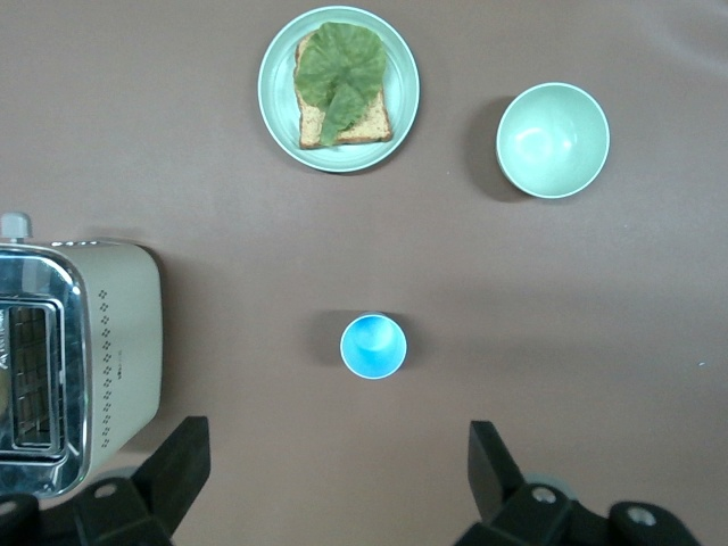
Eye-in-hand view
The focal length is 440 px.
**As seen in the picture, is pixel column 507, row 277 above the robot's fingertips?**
Yes.

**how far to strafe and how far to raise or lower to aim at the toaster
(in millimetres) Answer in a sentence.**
To center the toaster on the tool axis, the gripper moves 262 mm to the left and 18 mm up.

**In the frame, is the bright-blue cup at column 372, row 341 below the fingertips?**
No.

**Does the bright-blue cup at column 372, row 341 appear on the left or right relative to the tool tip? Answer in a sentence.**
The bright-blue cup at column 372, row 341 lies to the gripper's right.

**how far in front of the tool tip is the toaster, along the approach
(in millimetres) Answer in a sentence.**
The approach depth from the fingertips to the toaster is about 252 mm.

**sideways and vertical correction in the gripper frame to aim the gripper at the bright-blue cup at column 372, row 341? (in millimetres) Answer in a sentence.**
In the gripper frame, pointing the fingers straight at the bright-blue cup at column 372, row 341 calls for a shift of 16 mm to the right and 59 mm down.

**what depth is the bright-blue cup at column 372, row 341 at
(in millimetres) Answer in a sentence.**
The camera sees the bright-blue cup at column 372, row 341 at a depth of 584 mm.

